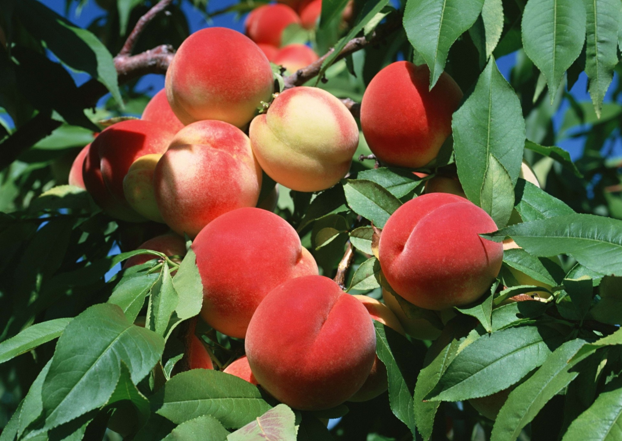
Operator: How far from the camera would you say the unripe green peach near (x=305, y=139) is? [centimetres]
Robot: 52.8 cm
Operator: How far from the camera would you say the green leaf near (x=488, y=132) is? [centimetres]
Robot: 50.9 cm
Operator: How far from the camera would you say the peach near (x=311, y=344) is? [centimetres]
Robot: 44.1 cm
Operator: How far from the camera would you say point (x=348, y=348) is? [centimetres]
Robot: 44.3 cm
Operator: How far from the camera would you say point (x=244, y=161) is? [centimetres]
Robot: 54.4 cm
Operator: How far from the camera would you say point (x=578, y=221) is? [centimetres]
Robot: 43.1 cm
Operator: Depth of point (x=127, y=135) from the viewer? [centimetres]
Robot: 59.6 cm
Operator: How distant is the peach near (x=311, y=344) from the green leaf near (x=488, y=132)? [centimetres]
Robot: 17.0 cm
